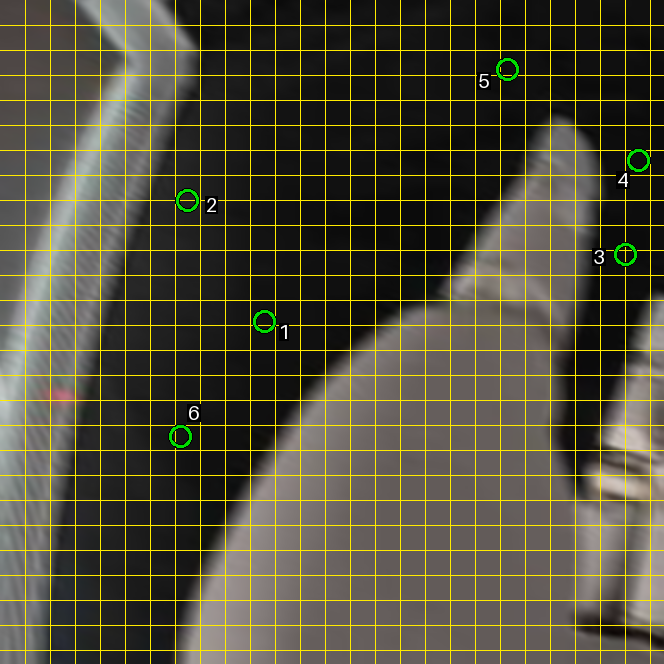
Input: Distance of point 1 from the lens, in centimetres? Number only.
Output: 91.1
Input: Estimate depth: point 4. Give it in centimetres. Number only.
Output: 56.0
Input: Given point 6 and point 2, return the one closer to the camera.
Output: point 6
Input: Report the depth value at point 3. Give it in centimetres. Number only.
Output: 52.6
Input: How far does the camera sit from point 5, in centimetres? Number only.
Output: 78.8
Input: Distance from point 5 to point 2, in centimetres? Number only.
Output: 90.0
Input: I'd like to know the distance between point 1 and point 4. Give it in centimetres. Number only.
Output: 70.1
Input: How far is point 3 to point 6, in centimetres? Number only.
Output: 85.6
